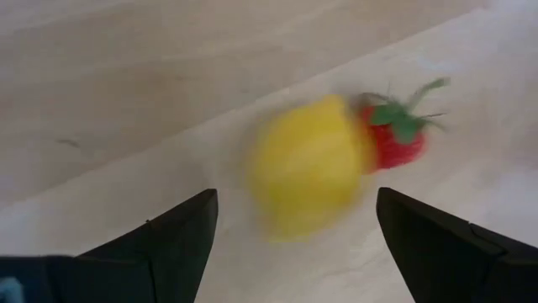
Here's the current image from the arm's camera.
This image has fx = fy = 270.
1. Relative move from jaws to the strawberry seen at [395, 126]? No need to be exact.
Right: 5 cm, up: 2 cm, forward: 3 cm.
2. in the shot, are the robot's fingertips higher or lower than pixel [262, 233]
Higher.
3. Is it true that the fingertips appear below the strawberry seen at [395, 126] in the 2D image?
Yes.
